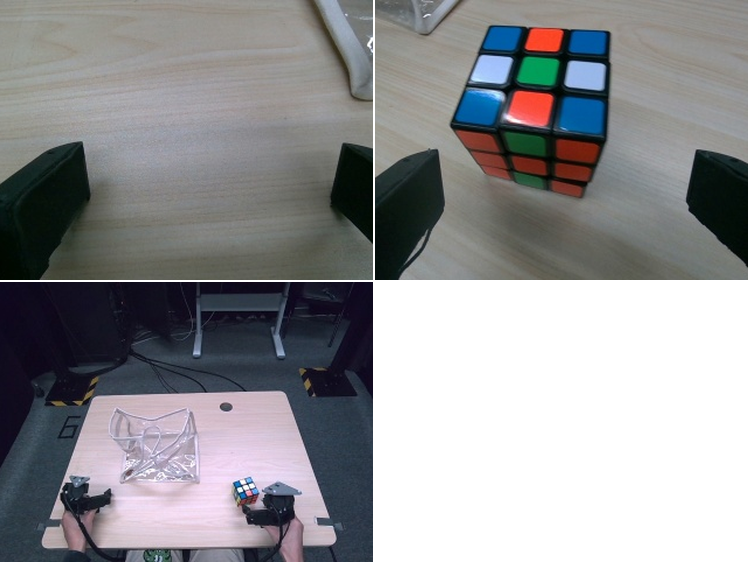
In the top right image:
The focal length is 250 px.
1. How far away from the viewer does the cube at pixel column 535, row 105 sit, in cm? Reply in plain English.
The estimated depth of the cube at pixel column 535, row 105 from the camera is 9.2 cm.
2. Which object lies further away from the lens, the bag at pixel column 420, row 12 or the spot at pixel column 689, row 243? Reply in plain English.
Between the spot at pixel column 689, row 243 and the bag at pixel column 420, row 12, the one that lies farther from the camera is the bag at pixel column 420, row 12.
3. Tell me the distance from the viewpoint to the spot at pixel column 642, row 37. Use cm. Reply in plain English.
The distance from the camera to the spot at pixel column 642, row 37 is 19.4 cm.
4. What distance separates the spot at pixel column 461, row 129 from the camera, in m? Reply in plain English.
The range from the camera to the spot at pixel column 461, row 129 is 0.090 m.
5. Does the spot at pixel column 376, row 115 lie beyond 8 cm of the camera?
yep
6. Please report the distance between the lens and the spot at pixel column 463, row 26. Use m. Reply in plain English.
From where the picture was taken, the spot at pixel column 463, row 26 is about 0.203 m away.
